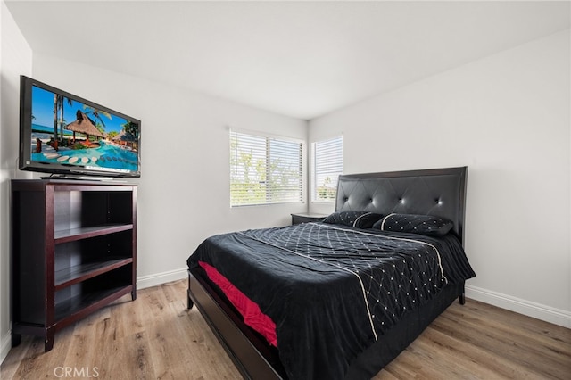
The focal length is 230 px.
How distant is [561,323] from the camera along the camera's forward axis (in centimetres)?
194

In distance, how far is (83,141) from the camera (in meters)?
2.02

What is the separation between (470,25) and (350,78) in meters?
1.14

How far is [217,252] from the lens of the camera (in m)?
1.85

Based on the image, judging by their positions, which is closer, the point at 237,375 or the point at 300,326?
the point at 300,326

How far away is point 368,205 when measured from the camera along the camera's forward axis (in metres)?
3.18

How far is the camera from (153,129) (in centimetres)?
282

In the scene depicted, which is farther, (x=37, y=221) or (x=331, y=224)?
(x=331, y=224)

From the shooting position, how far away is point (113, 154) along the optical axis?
7.48 ft

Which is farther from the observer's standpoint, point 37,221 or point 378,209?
point 378,209

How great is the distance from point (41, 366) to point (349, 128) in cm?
398

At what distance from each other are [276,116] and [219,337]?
10.8 ft

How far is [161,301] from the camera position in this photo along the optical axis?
241cm

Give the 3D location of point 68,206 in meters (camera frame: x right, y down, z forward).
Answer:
(-1.96, 0.15, 2.12)

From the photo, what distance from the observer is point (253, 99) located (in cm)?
336

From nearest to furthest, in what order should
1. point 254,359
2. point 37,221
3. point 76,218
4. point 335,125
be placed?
point 254,359, point 37,221, point 76,218, point 335,125

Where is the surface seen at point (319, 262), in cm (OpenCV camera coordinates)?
(21, 45, 146)

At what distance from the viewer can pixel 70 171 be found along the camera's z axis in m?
1.92

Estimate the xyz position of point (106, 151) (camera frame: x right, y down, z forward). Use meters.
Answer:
(-1.69, -0.37, 2.22)

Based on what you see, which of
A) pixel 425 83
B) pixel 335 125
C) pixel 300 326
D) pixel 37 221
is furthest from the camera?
pixel 335 125

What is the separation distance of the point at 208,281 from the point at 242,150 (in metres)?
2.12

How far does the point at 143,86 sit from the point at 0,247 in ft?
6.57

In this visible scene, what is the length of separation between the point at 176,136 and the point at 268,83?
4.40ft
